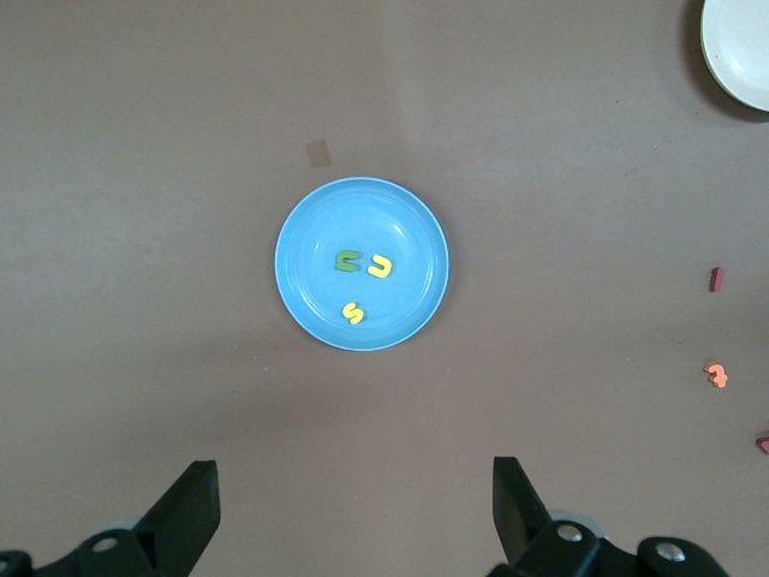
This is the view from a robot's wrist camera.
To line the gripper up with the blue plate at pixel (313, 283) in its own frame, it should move 79 mm left and 41 mm up.
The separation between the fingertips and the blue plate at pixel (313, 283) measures 400 mm.
